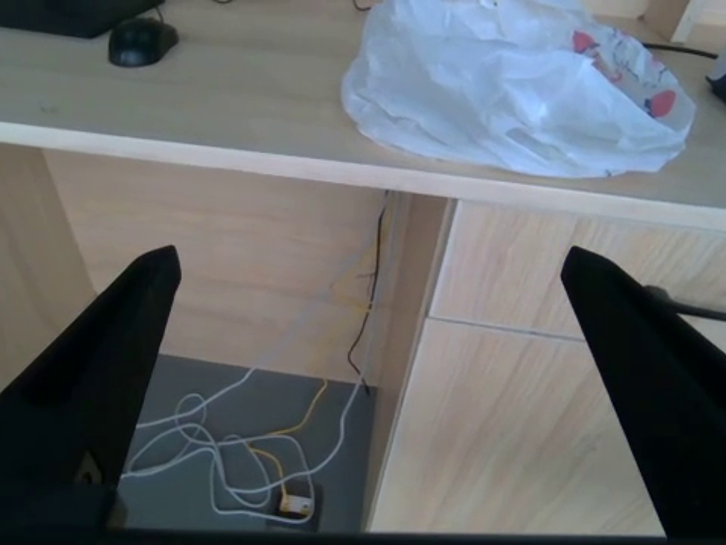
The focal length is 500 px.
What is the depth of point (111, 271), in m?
1.17
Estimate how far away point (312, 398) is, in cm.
129.7
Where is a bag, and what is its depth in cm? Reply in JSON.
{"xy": [501, 84], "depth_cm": 29.1}
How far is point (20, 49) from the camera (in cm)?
50.8
